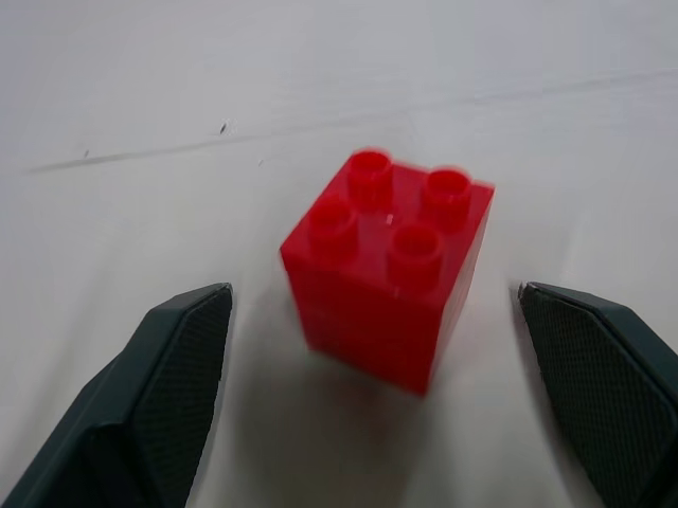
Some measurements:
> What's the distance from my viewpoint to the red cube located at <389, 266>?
Around 0.067 m.
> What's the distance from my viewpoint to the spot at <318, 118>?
Around 0.153 m.
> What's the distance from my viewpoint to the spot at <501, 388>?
Around 0.088 m.
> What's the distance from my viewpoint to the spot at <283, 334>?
Around 0.099 m.
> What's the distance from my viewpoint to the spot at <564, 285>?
Around 0.101 m.
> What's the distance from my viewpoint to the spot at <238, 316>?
Around 0.103 m.
